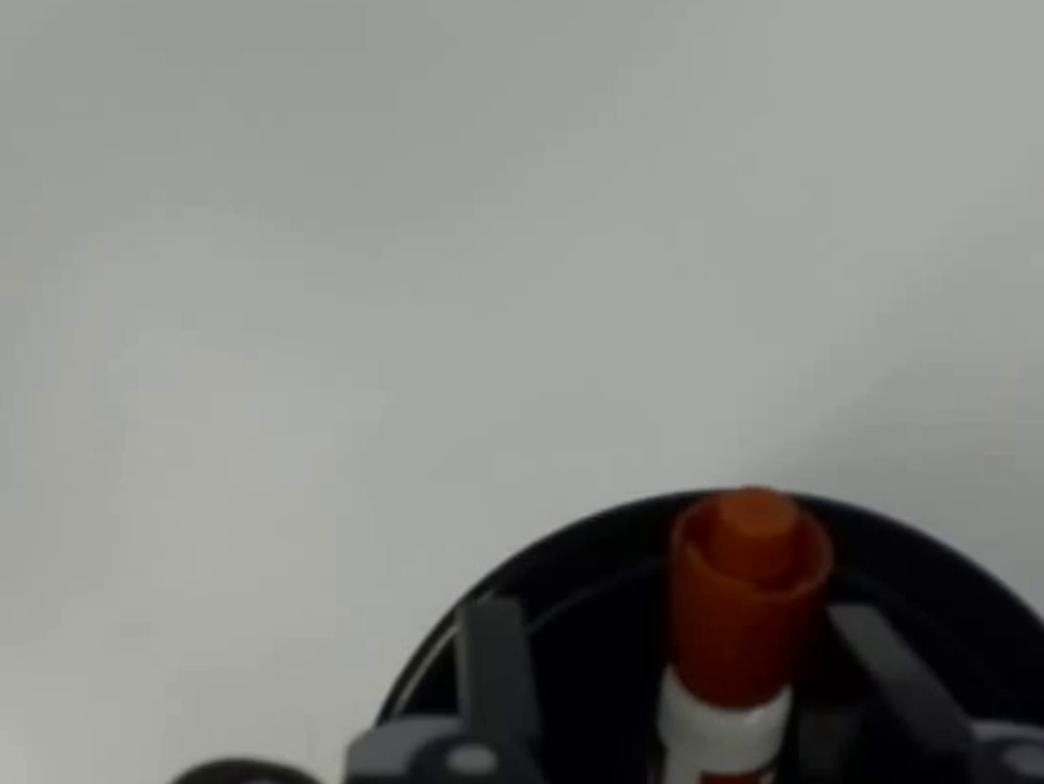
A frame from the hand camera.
(1) Edge to edge, how wide is the red-orange cap at column 753, row 551?
Solution: 18 mm
(2) Guess how far the red-orange cap at column 753, row 551 is from the lens.
Solution: 166 mm
